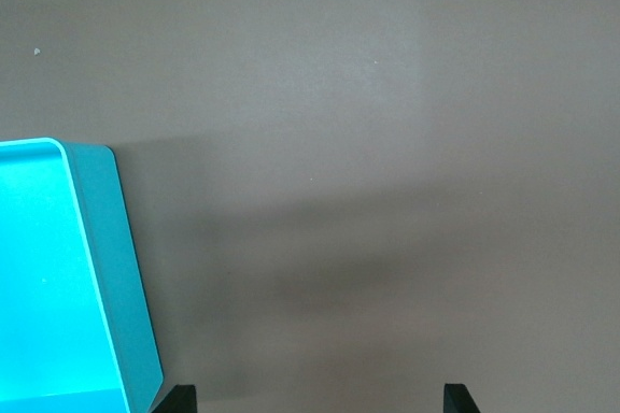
Query: Compute the distance along the gripper's forward axis from the finger tips to the teal tray at (120, 282).
(a) 54.9 cm
(b) 27.3 cm
Result: b
Query: Lateral offset direction of the teal tray at (120, 282) relative to the TCP: left or right?
(a) left
(b) right
Result: a
